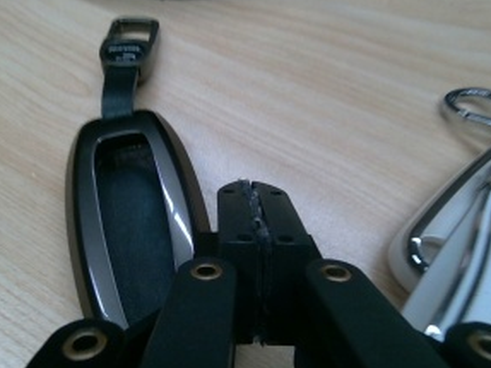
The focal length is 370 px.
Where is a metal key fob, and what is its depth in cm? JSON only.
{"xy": [137, 213], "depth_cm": 11.2}
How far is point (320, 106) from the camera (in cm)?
14.9
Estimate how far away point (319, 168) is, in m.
0.135
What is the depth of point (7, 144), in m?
0.139
